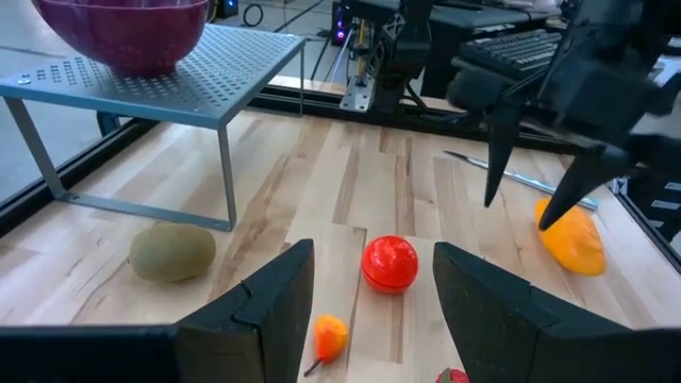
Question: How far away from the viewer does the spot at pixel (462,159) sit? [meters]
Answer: 0.557 m

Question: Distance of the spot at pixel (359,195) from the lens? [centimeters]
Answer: 45.4 cm

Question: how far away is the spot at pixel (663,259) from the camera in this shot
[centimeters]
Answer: 41.0 cm

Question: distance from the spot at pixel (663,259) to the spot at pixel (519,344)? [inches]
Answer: 19.6 in

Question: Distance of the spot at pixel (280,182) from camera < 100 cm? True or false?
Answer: True

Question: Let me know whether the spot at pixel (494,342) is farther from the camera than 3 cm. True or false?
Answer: True

